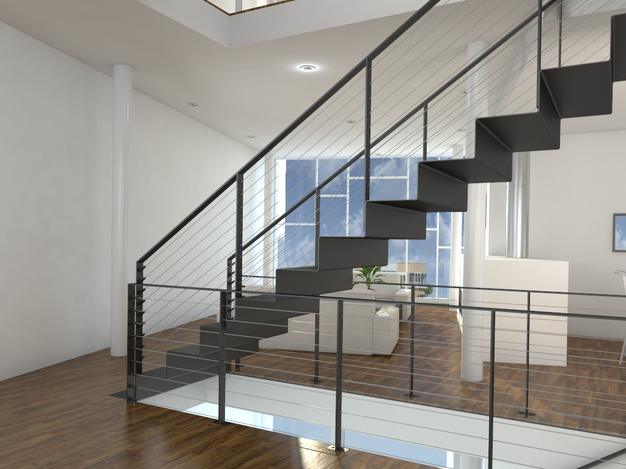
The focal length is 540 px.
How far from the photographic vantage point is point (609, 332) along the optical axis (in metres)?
5.77

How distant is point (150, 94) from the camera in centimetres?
534

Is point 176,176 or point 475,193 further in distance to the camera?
point 176,176

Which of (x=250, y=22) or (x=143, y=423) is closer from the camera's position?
(x=143, y=423)

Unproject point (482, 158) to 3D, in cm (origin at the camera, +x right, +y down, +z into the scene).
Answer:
(74, -40, 238)

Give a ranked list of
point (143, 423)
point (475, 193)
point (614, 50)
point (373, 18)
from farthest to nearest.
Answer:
point (475, 193)
point (373, 18)
point (143, 423)
point (614, 50)

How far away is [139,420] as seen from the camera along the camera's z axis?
290 centimetres

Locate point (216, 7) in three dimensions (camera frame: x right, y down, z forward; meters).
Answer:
(-0.70, -1.73, 3.89)

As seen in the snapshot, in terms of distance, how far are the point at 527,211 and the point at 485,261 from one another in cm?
126

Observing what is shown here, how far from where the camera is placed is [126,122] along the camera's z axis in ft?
14.7

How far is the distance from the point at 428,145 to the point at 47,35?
17.6ft

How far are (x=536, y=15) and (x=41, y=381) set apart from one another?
3808 millimetres

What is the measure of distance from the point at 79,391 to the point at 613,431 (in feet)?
10.2

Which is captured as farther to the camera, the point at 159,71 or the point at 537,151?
the point at 537,151

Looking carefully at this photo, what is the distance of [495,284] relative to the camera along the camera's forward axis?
4474 millimetres

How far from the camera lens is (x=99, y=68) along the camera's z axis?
4.56 m

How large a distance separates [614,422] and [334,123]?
455 cm

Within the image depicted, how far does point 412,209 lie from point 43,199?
2.74 m

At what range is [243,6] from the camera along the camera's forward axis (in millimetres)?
4062

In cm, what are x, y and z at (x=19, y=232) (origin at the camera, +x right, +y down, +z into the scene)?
(-205, -11, 379)

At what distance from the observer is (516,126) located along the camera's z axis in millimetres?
2399

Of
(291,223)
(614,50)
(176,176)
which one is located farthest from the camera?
(291,223)

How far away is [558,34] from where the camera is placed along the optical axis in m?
3.15
